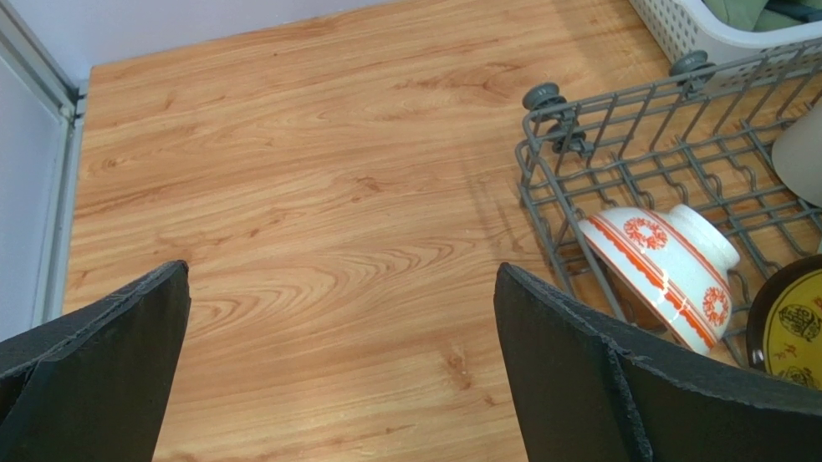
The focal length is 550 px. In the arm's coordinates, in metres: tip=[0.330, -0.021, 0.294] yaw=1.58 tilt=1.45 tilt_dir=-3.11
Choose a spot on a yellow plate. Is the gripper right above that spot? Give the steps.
Yellow plate: at (809, 315)
Going straight down, the gripper lands at: (402, 452)
Gap right in the picture: about 0.257 m
Gap up in the picture: about 0.062 m
Picture right, in the arm's axes = (cos(yaw), sin(yaw)) = (cos(1.58), sin(1.58)) = (-0.009, 1.000)
Picture up, in the arm's axes = (-sin(yaw), cos(yaw)) = (-1.000, -0.009)
Move = gap right * picture right + gap up * picture up = 0.257 * (-0.009, 1.000) + 0.062 * (-1.000, -0.009) = (-0.064, 0.256) m
Target = tip + move = (0.330, -0.021) + (-0.064, 0.256) = (0.266, 0.235) m
Length of the move = sqrt((-0.064)^2 + 0.256^2) = 0.264 m
Lined up (within 0.02 m)? 0.264 >= 0.02, so no
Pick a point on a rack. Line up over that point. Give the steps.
Rack: at (657, 145)
Going straight down, the gripper lands at: (402, 452)
Gap right in the picture: about 0.241 m
Gap up in the picture: about 0.248 m
Picture right, in the arm's axes = (cos(yaw), sin(yaw)) = (cos(1.58), sin(1.58)) = (-0.009, 1.000)
Picture up, in the arm's axes = (-sin(yaw), cos(yaw)) = (-1.000, -0.009)
Move = gap right * picture right + gap up * picture up = 0.241 * (-0.009, 1.000) + 0.248 * (-1.000, -0.009) = (-0.250, 0.239) m
Target = tip + move = (0.330, -0.021) + (-0.250, 0.239) = (0.080, 0.218) m
Length of the move = sqrt((-0.250)^2 + 0.239^2) = 0.346 m
Lined up before moving (within 0.02 m)? 0.346 >= 0.02, so no
